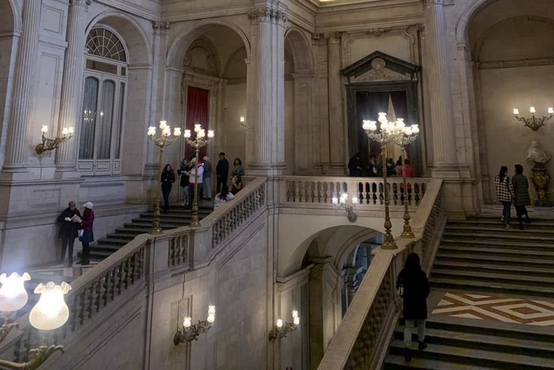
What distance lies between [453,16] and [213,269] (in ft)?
35.7

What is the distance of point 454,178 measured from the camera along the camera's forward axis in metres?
11.8

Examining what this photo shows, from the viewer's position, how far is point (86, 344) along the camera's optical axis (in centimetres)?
682

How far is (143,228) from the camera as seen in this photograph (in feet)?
42.4

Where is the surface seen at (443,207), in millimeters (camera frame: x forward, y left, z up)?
(11461, -4855, -648)

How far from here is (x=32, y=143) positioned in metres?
10.9

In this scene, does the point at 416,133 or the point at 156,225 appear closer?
the point at 156,225

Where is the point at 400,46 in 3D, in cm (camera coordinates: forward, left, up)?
(1566, -493, 551)

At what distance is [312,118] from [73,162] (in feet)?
30.2

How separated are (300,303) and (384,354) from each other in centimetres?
968

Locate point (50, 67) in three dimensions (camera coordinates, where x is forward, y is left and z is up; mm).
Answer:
(11391, 6565, 3387)

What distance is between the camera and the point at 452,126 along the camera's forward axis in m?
12.3

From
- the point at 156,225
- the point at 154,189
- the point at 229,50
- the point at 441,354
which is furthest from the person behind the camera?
the point at 229,50

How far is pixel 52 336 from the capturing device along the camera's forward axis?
616cm

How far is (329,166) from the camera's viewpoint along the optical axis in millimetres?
16359

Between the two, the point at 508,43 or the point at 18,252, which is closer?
the point at 18,252

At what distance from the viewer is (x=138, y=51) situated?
14.9m

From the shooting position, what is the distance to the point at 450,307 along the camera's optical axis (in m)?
6.86

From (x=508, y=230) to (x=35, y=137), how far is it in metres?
12.9

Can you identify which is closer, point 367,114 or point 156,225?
point 156,225

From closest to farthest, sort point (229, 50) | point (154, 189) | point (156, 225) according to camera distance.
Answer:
point (156, 225)
point (154, 189)
point (229, 50)

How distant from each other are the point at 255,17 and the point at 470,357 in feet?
40.3

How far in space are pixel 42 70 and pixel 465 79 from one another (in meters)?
12.8
